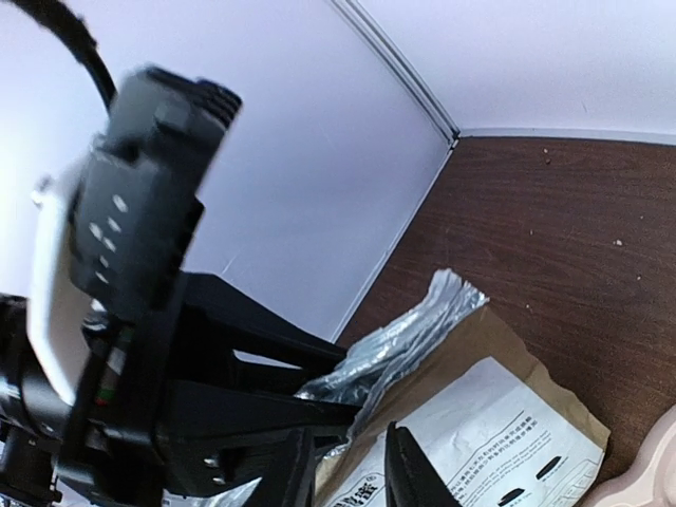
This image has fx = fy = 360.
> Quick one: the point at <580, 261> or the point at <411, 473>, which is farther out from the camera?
The point at <580, 261> is further.
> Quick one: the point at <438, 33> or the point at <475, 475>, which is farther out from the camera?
The point at <438, 33> is further.
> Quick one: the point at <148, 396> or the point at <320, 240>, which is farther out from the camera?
The point at <320, 240> is further.
